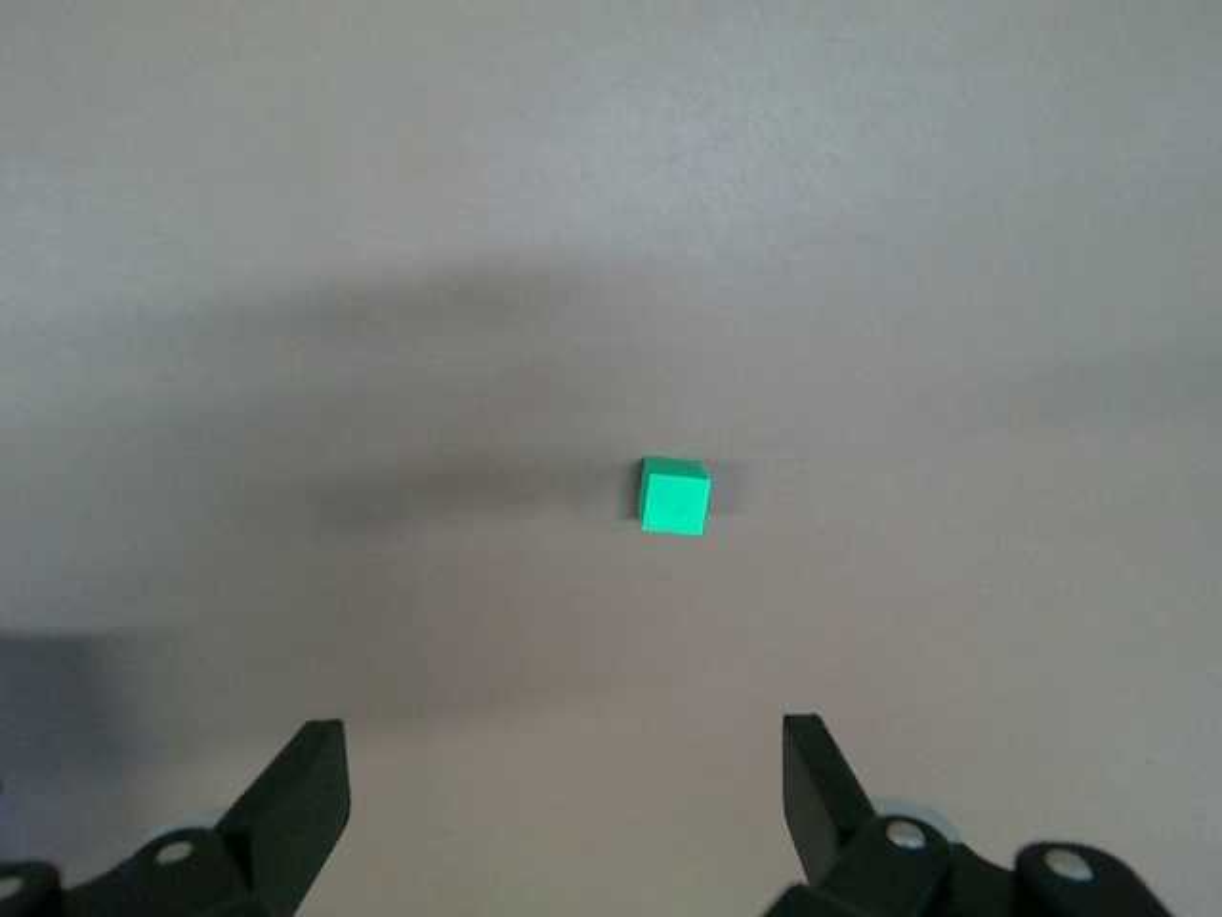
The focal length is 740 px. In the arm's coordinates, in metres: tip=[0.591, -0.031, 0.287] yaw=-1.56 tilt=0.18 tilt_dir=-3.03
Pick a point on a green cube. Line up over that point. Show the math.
Green cube: pixel (676, 486)
Going straight down, the gripper lands at: (583, 420)
Offset right in the image ~ 0.054 m
Offset up in the image ~ -0.033 m
Image right, in the arm's axes = (cos(yaw), sin(yaw)) = (cos(-1.56), sin(-1.56)) = (0.011, -1.000)
Image up, in the arm's axes = (-sin(yaw), cos(yaw)) = (1.000, 0.011)
Move = offset right * image right + offset up * image up = 0.054 * (0.011, -1.000) + (-0.033) * (1.000, 0.011) = (-0.032, -0.054) m
New position = tip + move = (0.591, -0.031) + (-0.032, -0.054) = (0.559, -0.085) m
Length of the move = sqrt((-0.032)**2 + (-0.054)**2) = 0.063 m
Already lined up (within 0.02 m)? 0.063 >= 0.02, so no
